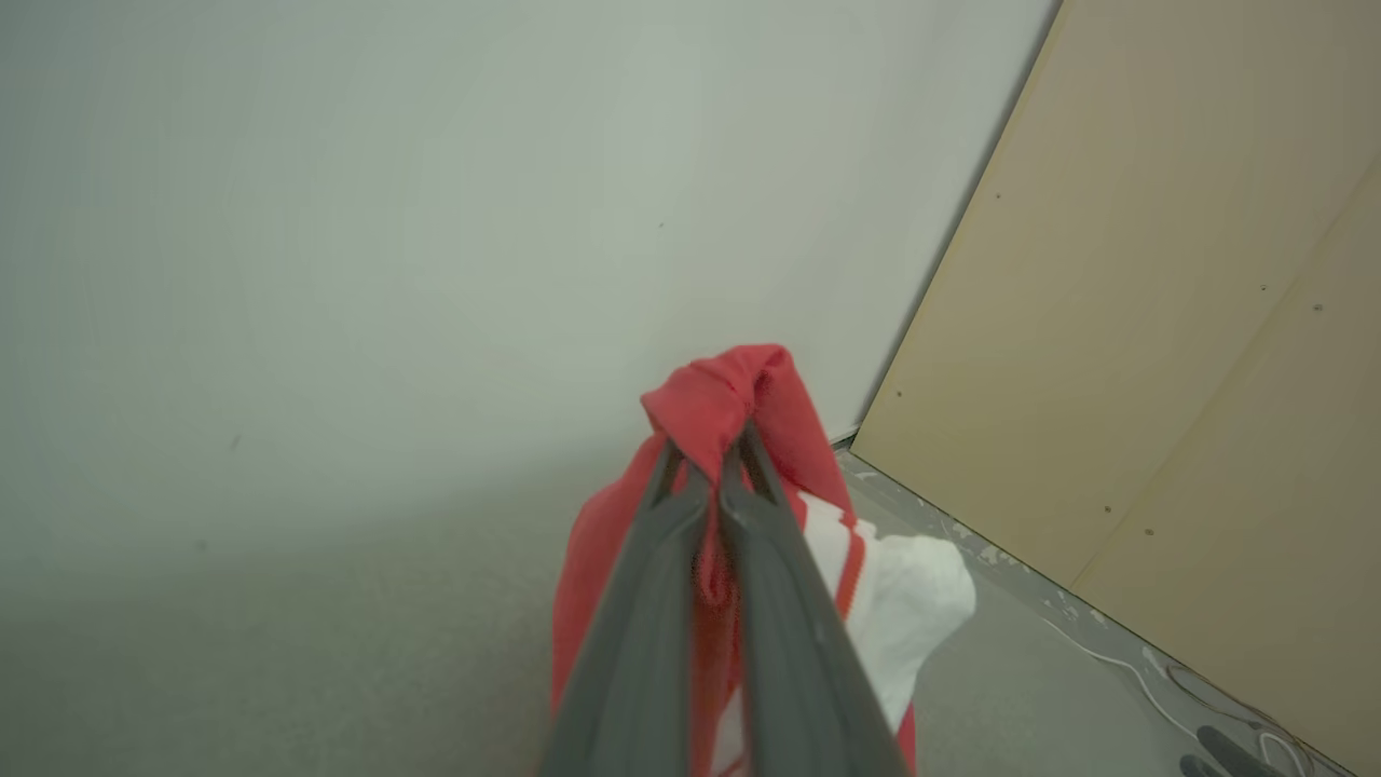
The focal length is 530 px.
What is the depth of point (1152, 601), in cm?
85.7
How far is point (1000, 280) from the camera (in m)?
0.924
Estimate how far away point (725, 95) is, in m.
0.564
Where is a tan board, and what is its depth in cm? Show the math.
Pixel: (1191, 138)
Endpoints: (994, 156), (1263, 319)
Size in pixels = sqrt((1263 - 994)^2 + (319 - 156)^2) = 315 px
Physical size ≈ 46.6 cm
Distance from the camera = focal length * physical size / size in pixels = 530 * 46.6 / 315 = 78.4 cm
